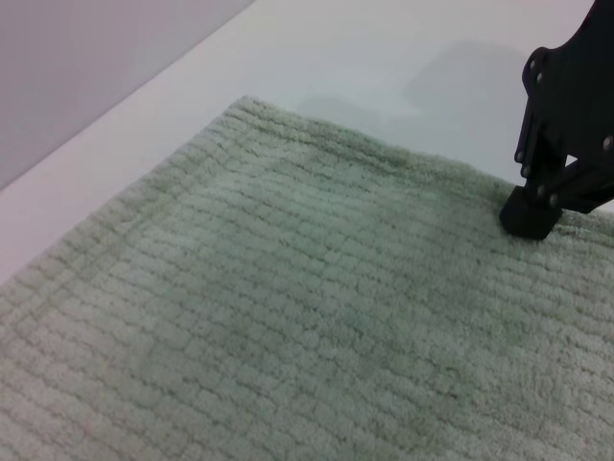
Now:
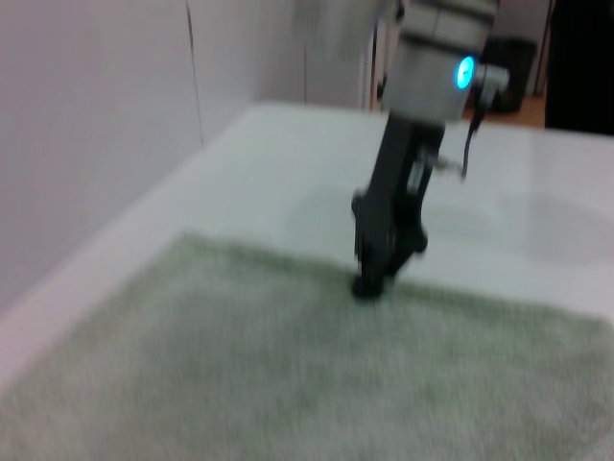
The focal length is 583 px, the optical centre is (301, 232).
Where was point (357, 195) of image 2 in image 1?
[538, 59]
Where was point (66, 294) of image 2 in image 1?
[68, 181]
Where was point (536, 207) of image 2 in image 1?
out of view
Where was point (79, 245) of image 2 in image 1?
[94, 107]
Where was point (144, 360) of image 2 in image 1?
[164, 309]
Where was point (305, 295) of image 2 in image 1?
[425, 222]
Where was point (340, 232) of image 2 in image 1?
[481, 119]
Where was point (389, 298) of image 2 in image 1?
[570, 242]
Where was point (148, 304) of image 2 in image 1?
[180, 212]
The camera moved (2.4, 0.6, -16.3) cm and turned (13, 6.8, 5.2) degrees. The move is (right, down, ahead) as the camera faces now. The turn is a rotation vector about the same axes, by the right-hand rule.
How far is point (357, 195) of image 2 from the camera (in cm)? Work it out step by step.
In image 1: (538, 59)
Lens distortion: small
Without the rotation = (538, 59) rotated by (-13, -6.8, -5.2) degrees = (443, 184)
Disparity in x = 443 - 357 = 86 px
Pixels from centre = 443 - 301 = 142 px
Depth = (focal length * move right - pixels from centre * move ahead) / disparity = (583 * 2.4 - 142 * (-16.3)) / 86 = (1399.2 - (-2314.6)) / 86 = 3713.8 / 86 = 43.2 cm
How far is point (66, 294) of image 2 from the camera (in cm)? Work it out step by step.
In image 1: (68, 181)
Lens distortion: small
Without the rotation = (68, 181) rotated by (-13, -6.8, -5.2) degrees = (-18, 341)
Disparity in x = -18 - 66 = -84 px
Pixels from centre = -18 - 301 = -319 px
Depth = (focal length * move right - pixels from centre * move ahead) / disparity = (583 * 2.4 - (-319) * (-16.3)) / (-84) = (1399.2 - 5199.7) / (-84) = -3800.5 / (-84) = 45.2 cm
